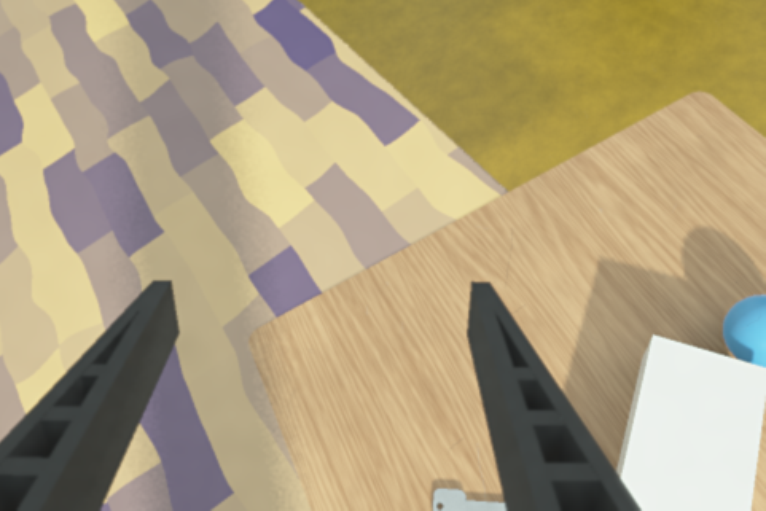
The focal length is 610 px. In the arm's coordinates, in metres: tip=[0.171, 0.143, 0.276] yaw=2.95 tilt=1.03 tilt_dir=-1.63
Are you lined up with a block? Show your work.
Block: at (693, 430)
Spot straight below the gripper: (451, 497)
Offset right in the image ≈ 0.127 m
Offset up in the image ≈ 0.023 m
Image right, in the arm's axes = (cos(yaw), sin(yaw)) = (cos(2.95), sin(2.95)) = (-0.982, 0.190)
Image up, in the arm's axes = (-sin(yaw), cos(yaw)) = (-0.190, -0.982)
Move = offset right × image right + offset up × image up = 0.127 × (-0.982, 0.190) + 0.023 × (-0.190, -0.982) = (-0.129, 0.002) m
Target = tip + move = (0.171, 0.143) + (-0.129, 0.002) = (0.042, 0.145) m
Distance to move = √((-0.129)² + 0.002²) = 0.129 m
Lined up (within 0.02 m)? 0.129 ≥ 0.02, so no
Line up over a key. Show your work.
Key: at (461, 502)
Spot straight below the gripper: (451, 497)
Offset right in the image ≈ 0.006 m
Offset up in the image ≈ -0.003 m
Image right, in the arm's axes = (cos(yaw), sin(yaw)) = (cos(2.95), sin(2.95)) = (-0.982, 0.190)
Image up, in the arm's axes = (-sin(yaw), cos(yaw)) = (-0.190, -0.982)
Move = offset right × image right + offset up × image up = 0.006 × (-0.982, 0.190) + (-0.003) × (-0.190, -0.982) = (-0.005, 0.004) m
Target = tip + move = (0.171, 0.143) + (-0.005, 0.004) = (0.166, 0.147) m
Distance to move = √((-0.005)² + 0.004²) = 0.006 m
Lined up already (within 0.02 m)? 0.006 < 0.02, so yes
